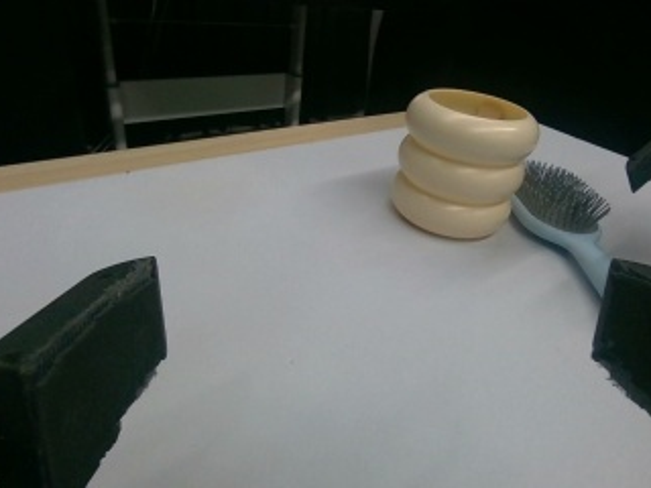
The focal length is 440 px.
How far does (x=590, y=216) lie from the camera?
0.364 m

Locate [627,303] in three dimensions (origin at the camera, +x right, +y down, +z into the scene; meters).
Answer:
(0.054, 0.011, 0.076)

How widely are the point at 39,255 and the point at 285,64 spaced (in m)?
1.738

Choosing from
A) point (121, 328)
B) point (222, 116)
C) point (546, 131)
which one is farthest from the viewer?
point (222, 116)

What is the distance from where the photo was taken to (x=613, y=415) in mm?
231

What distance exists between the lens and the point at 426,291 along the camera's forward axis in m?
0.301

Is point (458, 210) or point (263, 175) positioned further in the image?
point (263, 175)

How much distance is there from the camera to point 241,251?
315mm

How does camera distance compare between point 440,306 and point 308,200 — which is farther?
point 308,200

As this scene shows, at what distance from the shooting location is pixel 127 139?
1.625 m

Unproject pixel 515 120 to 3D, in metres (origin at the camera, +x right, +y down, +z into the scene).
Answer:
(0.150, -0.097, 0.341)

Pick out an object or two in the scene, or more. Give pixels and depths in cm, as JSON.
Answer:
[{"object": "holder", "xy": [466, 161], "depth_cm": 31.8}]

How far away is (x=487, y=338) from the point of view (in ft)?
0.882

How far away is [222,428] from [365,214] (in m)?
0.222

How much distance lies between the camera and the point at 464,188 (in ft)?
1.072

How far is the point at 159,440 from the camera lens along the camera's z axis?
19.5 centimetres

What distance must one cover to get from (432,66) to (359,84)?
91.8 cm

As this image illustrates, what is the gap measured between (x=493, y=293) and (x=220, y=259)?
19.1cm
